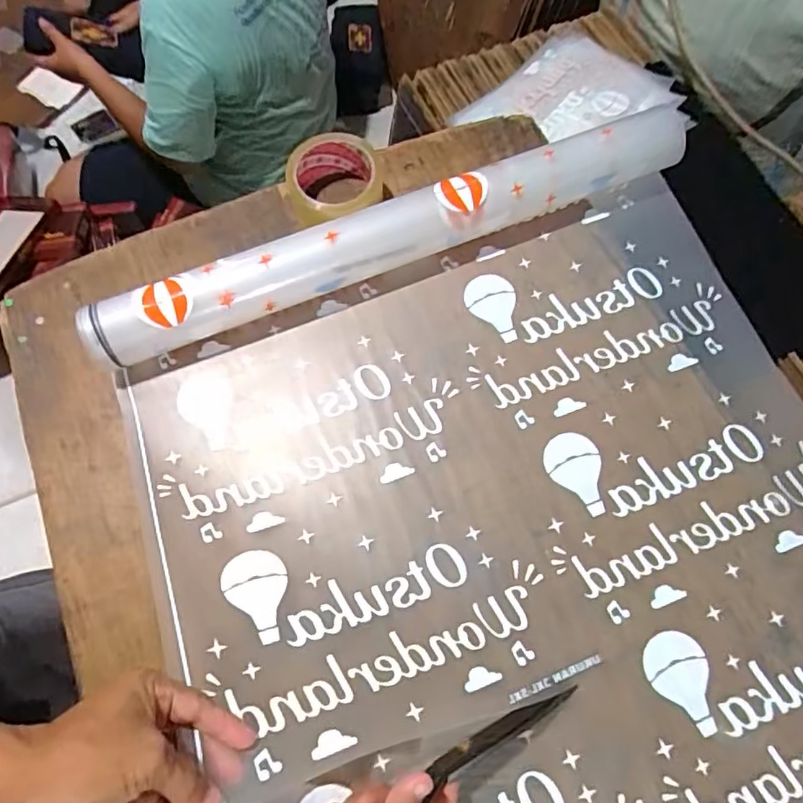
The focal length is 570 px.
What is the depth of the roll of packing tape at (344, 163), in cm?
58.8
